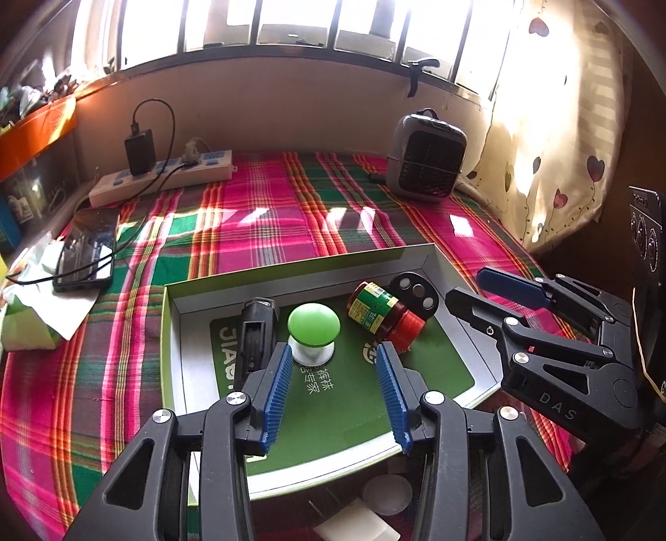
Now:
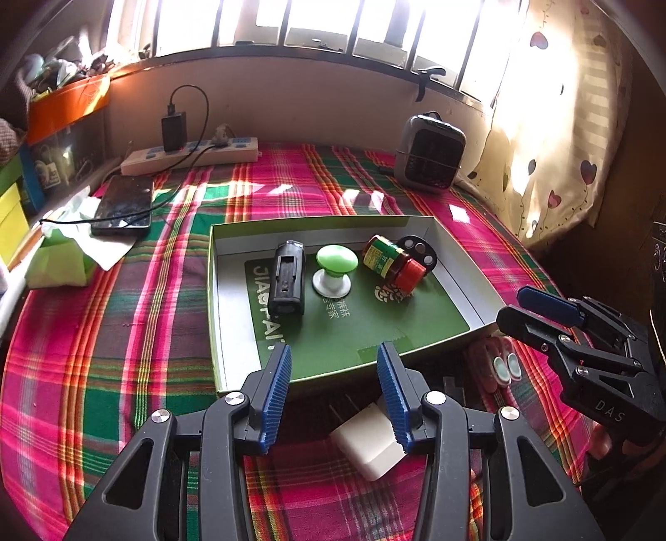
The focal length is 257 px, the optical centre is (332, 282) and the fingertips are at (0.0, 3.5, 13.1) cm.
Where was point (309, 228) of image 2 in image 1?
[283, 276]
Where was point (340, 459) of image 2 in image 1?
out of view
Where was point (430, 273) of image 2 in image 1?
[430, 318]
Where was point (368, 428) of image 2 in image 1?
[352, 525]
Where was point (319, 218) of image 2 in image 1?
[295, 262]
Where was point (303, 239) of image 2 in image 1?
[276, 290]
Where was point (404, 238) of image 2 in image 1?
[399, 276]
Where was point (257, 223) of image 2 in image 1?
[220, 276]
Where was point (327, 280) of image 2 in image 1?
[304, 347]
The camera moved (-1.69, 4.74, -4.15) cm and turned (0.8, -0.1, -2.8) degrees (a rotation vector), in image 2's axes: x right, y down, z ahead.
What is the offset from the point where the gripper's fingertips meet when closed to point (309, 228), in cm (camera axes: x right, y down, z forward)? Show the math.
Same point in image 1: (283, 276)
Lens distortion: small
Without the rotation = (283, 276) rotated by (-0.8, 0.1, 2.8) degrees = (284, 277)
Disparity in y = 277 − 228 = 49 px
Pixels from centre = 277 − 282 = -5 px
Depth = (focal length × move down − pixels from centre × move ahead) / disparity = (257 × 4.74 − (-5) × (-4.15)) / 49 = (1218.18 − 20.75) / 49 = 1197.43 / 49 = 24.4 cm
Right of the camera = (x − centre x) × depth / focal length = (309 − 332) × 24.4 / 257 = -2.2 cm
Down from the camera = (y − centre y) × depth / focal length = (228 − 282) × 24.4 / 257 = -5.1 cm
Offset = (right, down, depth) − fingertips = (-2.2, -5.1, 24.4) − (0.0, 3.5, 13.1) = (-2.2, -8.6, 11.3) cm
Between the fingers? no
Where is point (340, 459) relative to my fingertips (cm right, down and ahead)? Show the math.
Same point in image 1: out of view, so can't triangulate
Depth by eye ≈ 13.0 cm
Right of the camera ≈ 0.5 cm
Down from the camera ≈ 10.8 cm
Offset = (right, down, depth) − fingertips = (0.5, 10.8, 13.0) − (0.0, 3.5, 13.1) = (0.5, 7.3, -0.1) cm
Between the fingers? no
